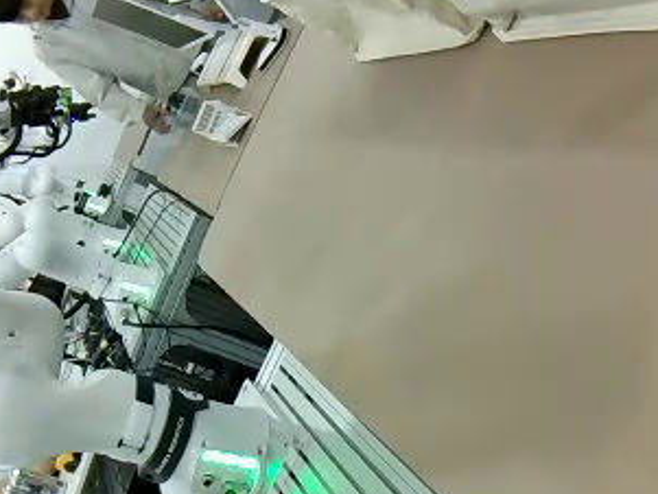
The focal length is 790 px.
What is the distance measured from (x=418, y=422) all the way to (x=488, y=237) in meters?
0.133

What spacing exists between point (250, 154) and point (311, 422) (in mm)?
401

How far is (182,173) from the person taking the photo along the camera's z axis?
2502 mm

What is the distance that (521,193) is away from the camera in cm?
51.7

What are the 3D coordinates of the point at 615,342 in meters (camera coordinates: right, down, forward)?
(0.147, 0.046, 0.388)

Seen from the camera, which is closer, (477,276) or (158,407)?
(477,276)

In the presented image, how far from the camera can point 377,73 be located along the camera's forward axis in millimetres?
832

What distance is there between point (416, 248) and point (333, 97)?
369 mm

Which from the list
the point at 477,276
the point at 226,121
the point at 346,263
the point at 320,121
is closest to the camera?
the point at 477,276

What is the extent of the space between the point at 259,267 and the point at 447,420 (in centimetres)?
45.6

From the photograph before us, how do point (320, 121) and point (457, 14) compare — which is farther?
point (320, 121)

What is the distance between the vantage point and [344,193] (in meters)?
0.776

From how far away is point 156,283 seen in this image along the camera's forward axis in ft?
6.906

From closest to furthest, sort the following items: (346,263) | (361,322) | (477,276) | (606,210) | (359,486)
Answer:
(606,210) < (477,276) < (361,322) < (346,263) < (359,486)

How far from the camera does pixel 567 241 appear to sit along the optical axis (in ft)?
1.495

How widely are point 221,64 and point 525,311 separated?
2050mm

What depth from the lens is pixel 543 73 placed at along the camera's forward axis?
552mm

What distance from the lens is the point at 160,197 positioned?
2688mm

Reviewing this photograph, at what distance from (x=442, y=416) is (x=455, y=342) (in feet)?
0.167

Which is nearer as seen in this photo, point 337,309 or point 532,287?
point 532,287

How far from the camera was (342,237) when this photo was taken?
738 mm

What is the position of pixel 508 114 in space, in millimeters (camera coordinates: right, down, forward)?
(130, -99, 571)

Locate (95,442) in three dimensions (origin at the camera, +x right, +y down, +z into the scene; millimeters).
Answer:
(-290, 234, 927)
